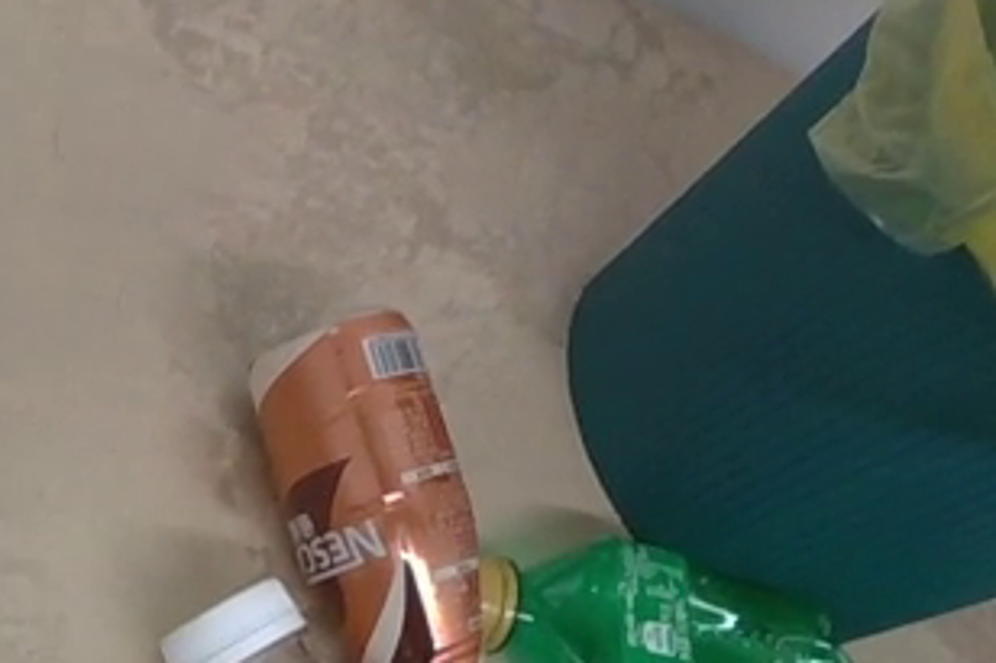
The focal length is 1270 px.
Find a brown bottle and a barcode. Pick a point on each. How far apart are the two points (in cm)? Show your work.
Brown bottle: pixel (379, 519), depth: about 38.6 cm
Barcode: pixel (396, 357), depth: about 40.7 cm
Difference across the image: about 4.7 cm
Depth difference = 40.7 - 38.6 = 2.1 cm
Straight-line distance = sqrt(difference across the image^2 + depth difference^2) = sqrt(4.7^2 + 2.1^2) = 5.1 cm
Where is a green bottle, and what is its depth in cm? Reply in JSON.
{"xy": [667, 651], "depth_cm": 43.9}
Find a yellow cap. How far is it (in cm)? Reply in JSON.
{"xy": [496, 570], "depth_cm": 42.9}
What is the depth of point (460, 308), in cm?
53.5
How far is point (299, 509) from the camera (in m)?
0.399
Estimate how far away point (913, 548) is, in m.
0.451
